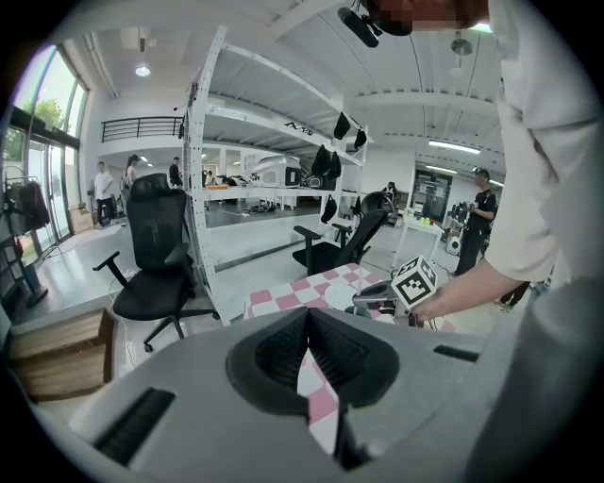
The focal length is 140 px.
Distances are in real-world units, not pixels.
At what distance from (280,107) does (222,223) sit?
224.0 centimetres

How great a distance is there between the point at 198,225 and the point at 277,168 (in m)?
0.655

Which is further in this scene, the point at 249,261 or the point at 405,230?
the point at 405,230

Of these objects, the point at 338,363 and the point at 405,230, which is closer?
the point at 338,363

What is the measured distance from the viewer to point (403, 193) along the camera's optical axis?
4002 millimetres

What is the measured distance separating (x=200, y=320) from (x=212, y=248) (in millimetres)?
715

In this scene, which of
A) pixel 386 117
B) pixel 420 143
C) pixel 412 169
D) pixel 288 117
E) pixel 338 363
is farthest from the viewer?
pixel 412 169

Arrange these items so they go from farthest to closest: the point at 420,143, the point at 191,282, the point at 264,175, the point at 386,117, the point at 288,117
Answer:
the point at 420,143 → the point at 386,117 → the point at 288,117 → the point at 264,175 → the point at 191,282

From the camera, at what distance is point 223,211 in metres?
3.360

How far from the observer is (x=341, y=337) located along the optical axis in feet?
0.223

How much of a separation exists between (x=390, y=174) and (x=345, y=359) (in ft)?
17.234

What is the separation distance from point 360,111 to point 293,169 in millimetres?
2533

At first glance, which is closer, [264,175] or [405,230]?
[264,175]

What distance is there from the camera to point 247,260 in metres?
1.572

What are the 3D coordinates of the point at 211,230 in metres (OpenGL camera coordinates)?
(-0.785, 0.073, -1.107)

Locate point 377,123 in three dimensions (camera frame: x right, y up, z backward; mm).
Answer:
(1724, 2711, -2553)

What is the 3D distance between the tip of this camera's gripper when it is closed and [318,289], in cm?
51.8

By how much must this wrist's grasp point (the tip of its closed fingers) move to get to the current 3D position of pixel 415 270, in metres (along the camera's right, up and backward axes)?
(0.206, -0.006, -0.117)

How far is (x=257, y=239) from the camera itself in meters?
1.030

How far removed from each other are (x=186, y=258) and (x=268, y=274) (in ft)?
2.581

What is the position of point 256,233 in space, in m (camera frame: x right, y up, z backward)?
(-0.385, 0.047, -1.141)

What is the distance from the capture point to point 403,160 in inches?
142.34

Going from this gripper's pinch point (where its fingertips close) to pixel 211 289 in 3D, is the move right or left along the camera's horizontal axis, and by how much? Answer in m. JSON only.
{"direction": "left", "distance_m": 0.552}

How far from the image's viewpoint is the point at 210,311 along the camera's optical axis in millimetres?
1004

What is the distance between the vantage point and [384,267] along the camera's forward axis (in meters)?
1.952

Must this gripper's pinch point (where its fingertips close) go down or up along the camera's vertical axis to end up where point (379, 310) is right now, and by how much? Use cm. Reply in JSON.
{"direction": "down", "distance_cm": 11.1}

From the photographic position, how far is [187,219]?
96.5 cm
